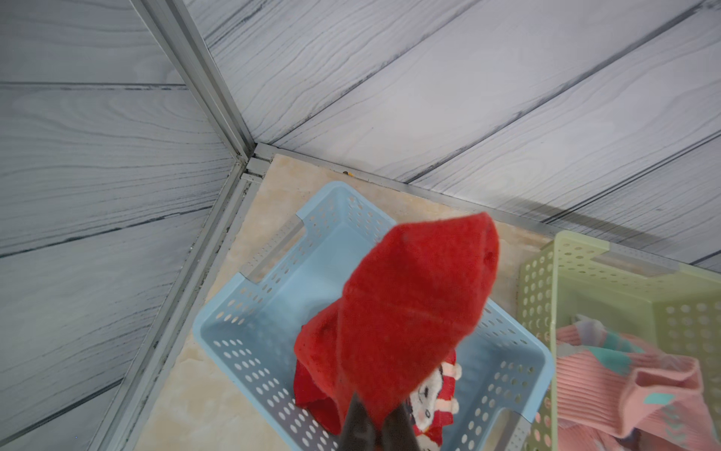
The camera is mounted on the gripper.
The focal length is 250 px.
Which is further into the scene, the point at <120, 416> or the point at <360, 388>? the point at <120, 416>
